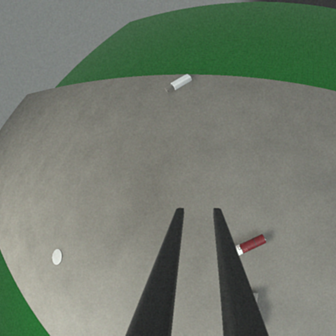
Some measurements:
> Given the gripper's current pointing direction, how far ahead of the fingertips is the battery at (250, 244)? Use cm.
3.9 centimetres
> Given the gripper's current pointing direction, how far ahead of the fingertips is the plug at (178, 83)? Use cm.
27.8 centimetres
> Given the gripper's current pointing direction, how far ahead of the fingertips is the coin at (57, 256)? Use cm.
6.6 centimetres
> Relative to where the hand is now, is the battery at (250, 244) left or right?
right
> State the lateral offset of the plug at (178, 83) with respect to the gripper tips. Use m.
left by 0.037 metres
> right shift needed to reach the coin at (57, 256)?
no
